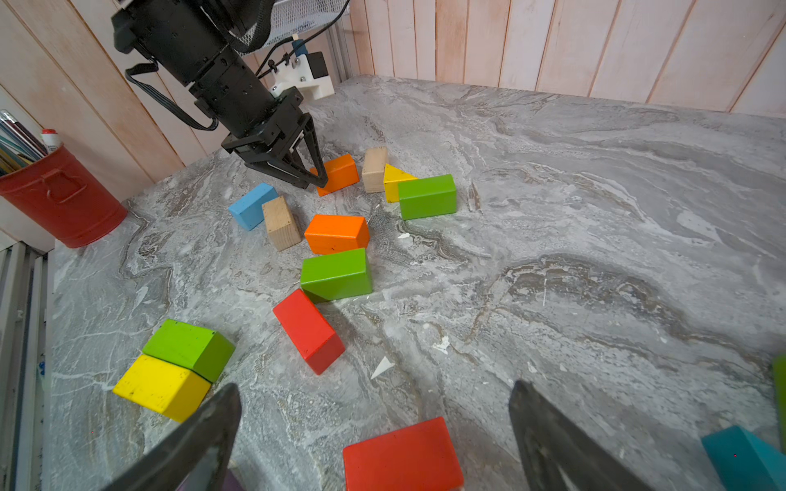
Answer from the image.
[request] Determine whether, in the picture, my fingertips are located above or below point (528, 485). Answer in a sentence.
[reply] In the picture, the fingertips are above point (528, 485).
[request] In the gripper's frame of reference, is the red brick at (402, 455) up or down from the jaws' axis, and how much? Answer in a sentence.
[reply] Move 7.3 centimeters down.
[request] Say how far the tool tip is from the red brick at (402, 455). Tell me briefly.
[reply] My estimate: 7.7 centimeters.
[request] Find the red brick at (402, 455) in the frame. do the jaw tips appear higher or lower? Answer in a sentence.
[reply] The jaw tips are higher in the frame.
